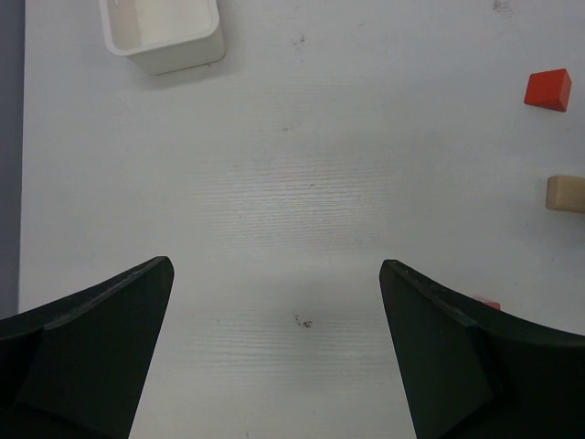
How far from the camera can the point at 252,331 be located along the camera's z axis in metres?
0.335

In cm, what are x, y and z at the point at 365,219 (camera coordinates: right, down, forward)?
(7.1, -0.6, 33.5)

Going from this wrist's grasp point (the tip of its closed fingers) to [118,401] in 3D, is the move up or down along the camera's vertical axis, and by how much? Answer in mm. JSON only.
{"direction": "down", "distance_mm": 35}

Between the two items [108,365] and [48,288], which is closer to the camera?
[108,365]

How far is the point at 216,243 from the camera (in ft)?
1.123

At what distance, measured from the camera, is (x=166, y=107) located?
0.355 m

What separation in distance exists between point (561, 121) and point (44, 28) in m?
0.523

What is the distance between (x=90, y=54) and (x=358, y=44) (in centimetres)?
27.3

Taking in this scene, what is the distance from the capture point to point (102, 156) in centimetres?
35.6

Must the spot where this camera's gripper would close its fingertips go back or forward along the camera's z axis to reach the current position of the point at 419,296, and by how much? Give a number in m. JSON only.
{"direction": "back", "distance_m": 0.041}

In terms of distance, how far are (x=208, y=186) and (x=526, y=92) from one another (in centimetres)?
31.4

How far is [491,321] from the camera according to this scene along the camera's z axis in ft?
0.268

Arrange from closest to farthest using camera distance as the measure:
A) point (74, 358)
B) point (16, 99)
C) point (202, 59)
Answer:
point (74, 358), point (202, 59), point (16, 99)

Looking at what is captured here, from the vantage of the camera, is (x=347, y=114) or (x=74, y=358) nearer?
(x=74, y=358)

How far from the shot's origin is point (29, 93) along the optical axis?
36.5 centimetres

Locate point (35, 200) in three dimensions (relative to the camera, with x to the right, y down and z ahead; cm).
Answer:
(-25.7, -2.5, 35.7)

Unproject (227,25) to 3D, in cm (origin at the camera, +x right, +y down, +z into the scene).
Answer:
(-6.3, -20.1, 35.7)

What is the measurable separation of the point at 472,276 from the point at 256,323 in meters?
0.203

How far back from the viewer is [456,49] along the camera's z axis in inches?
13.38

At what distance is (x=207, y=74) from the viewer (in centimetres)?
35.4

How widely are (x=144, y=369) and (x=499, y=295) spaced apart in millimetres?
313

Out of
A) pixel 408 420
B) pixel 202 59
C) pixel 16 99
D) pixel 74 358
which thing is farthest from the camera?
pixel 16 99

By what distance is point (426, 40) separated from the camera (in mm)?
342

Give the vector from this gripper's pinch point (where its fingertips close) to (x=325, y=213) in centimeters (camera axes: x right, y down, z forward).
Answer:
(4.0, -2.8, 18.8)

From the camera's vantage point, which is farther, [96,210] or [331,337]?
[96,210]

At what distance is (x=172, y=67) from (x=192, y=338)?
0.860 ft

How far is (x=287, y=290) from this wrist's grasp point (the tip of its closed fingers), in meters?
0.191
